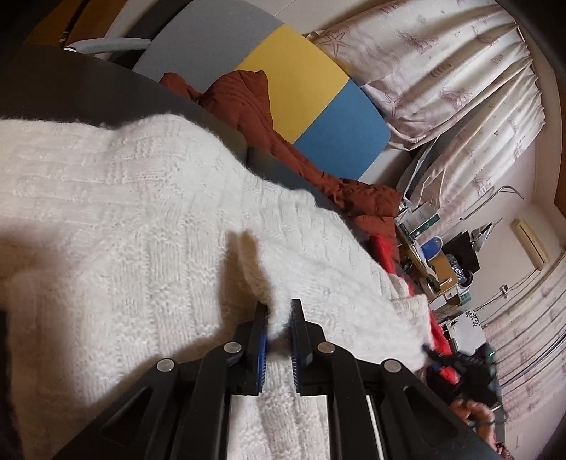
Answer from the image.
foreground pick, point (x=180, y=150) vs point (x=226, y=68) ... Point (x=180, y=150).
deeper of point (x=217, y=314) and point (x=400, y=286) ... Point (x=400, y=286).
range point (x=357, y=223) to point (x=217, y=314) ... 46.1 centimetres.
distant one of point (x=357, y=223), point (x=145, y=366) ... Point (x=357, y=223).
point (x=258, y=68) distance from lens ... 60.0 centimetres.
